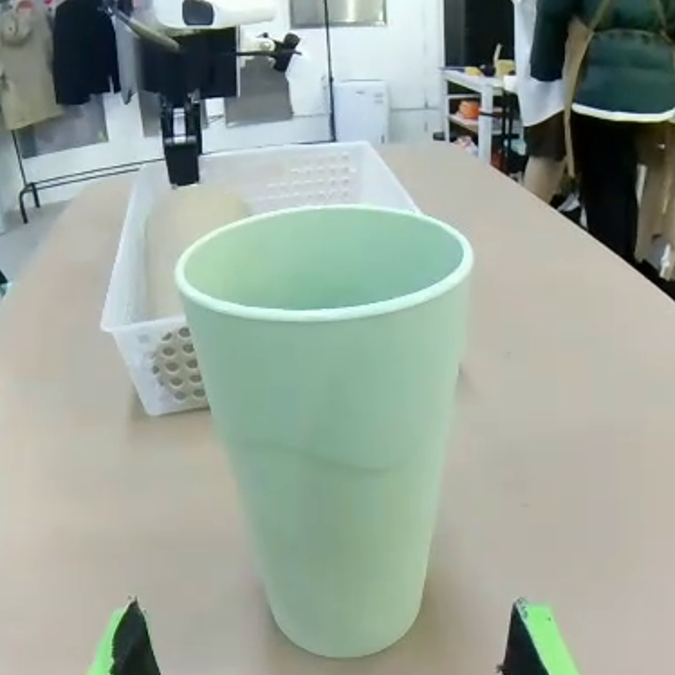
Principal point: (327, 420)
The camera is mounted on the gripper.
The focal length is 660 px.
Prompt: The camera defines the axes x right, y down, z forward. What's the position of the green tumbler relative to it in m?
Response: [-0.001, 0.003, 0.183]

